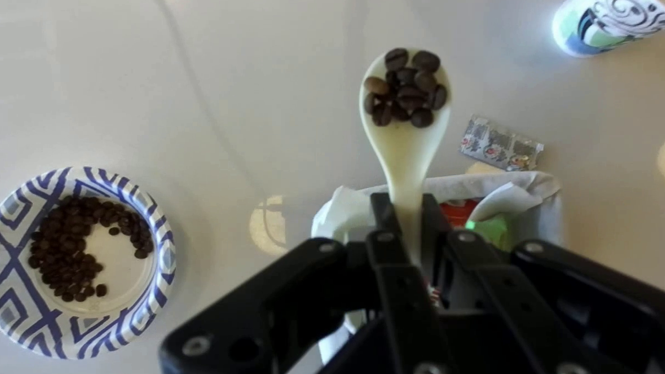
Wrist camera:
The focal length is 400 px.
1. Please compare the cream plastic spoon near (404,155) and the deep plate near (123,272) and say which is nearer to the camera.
cream plastic spoon
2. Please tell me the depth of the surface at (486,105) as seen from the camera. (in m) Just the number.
0.382
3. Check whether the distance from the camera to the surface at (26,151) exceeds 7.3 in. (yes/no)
Yes.
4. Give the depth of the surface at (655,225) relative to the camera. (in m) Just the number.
0.385
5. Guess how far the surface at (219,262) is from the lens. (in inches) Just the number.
14.2
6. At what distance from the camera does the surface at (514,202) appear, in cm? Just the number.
28.7
